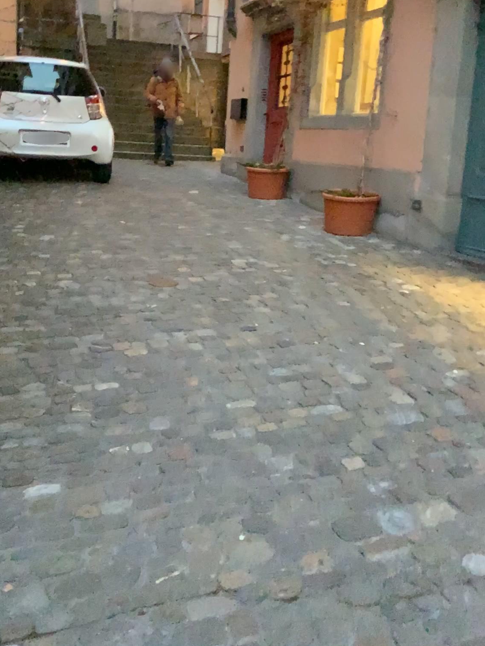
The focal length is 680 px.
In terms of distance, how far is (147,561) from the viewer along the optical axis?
1887 mm

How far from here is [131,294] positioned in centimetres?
410

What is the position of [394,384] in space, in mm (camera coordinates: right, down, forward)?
(682, 275, 3095)

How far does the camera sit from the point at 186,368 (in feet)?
10.3

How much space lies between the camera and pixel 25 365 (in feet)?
10.0

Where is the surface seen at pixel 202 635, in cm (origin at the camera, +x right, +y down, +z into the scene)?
(-10, 73, 165)

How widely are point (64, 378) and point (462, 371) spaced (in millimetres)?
1841

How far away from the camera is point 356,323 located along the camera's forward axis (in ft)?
12.6

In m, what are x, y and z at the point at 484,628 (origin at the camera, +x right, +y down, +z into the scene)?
(0.59, 0.74, 1.73)

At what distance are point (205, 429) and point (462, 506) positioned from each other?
943 mm

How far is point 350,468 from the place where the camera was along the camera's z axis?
7.90 feet

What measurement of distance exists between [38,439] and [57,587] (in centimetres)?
80

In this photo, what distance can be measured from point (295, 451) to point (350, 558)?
0.58 m

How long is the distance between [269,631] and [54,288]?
2885 mm

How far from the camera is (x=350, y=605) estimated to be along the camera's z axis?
1.77 metres

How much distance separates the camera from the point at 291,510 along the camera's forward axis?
84.8 inches

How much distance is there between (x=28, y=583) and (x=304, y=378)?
163 centimetres

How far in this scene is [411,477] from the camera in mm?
2373
